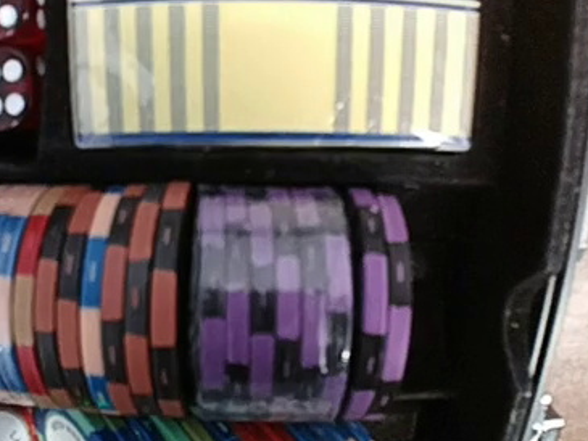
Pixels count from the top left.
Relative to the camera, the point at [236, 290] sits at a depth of 72 millimetres.
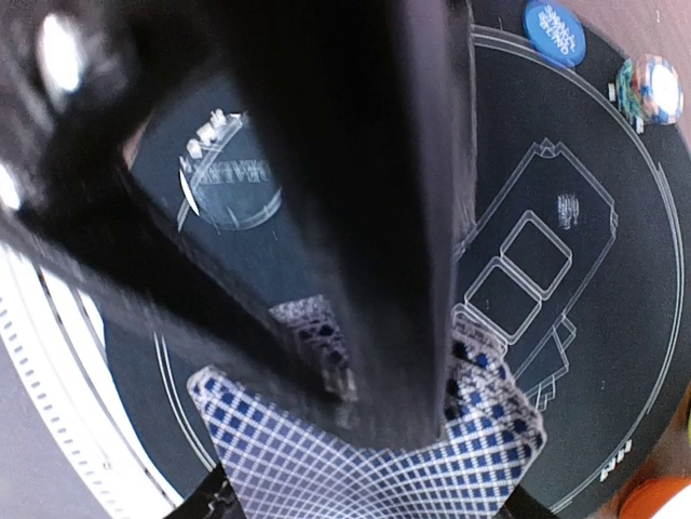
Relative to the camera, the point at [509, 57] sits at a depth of 195 millimetres.
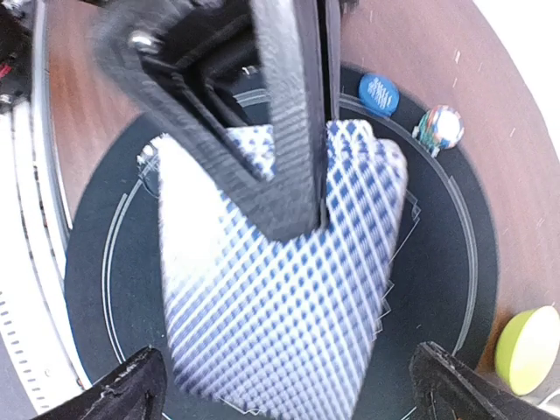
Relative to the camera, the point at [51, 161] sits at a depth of 241 millimetres.
